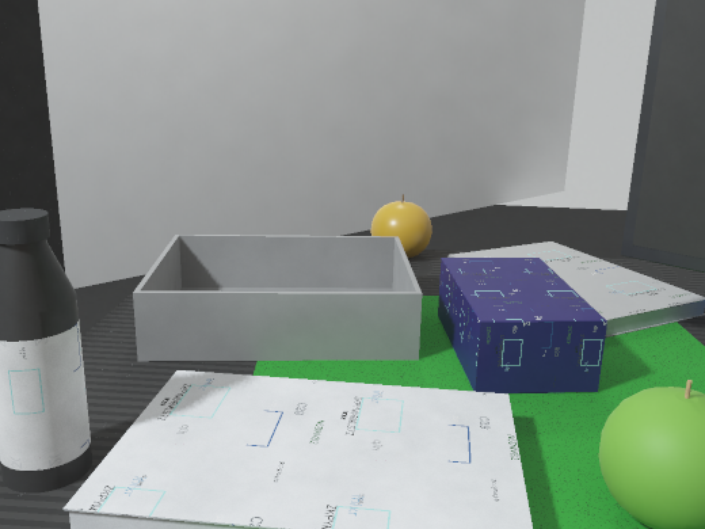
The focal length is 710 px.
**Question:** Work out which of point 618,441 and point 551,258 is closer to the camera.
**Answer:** point 618,441

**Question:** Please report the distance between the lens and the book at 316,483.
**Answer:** 38.8 cm

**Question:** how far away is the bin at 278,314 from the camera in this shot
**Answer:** 58.4 cm

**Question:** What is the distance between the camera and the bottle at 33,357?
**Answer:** 39.7 cm

